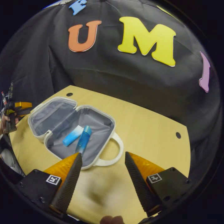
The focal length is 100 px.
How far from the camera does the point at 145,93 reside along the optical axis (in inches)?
23.86

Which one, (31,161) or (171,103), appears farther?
(171,103)

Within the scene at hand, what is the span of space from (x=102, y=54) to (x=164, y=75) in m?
0.418

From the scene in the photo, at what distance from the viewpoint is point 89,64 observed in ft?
2.077

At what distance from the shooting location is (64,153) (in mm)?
334

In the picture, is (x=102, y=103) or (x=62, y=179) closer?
(x=62, y=179)

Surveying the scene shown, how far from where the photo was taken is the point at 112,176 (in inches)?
11.51

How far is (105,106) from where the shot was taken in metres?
0.623

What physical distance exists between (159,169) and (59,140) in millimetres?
412

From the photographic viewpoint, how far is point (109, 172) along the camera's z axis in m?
0.306

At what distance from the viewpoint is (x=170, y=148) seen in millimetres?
397

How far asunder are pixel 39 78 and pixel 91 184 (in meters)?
0.805

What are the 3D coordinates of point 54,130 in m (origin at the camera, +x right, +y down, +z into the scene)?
(-0.234, 0.087, 0.346)

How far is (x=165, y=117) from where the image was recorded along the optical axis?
58.4cm

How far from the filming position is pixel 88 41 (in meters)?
0.512

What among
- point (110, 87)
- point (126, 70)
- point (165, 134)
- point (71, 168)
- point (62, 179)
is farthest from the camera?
point (110, 87)

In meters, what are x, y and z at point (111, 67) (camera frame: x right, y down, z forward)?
(0.005, -0.330, 0.589)

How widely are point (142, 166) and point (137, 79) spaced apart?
1.879 ft

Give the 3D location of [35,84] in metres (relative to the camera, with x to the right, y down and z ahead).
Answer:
(-0.592, -0.260, 0.575)

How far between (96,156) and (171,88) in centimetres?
55.7

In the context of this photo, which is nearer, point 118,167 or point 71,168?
point 71,168

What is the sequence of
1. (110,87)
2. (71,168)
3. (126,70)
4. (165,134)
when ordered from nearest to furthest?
(71,168)
(165,134)
(126,70)
(110,87)

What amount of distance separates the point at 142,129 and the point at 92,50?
657 mm
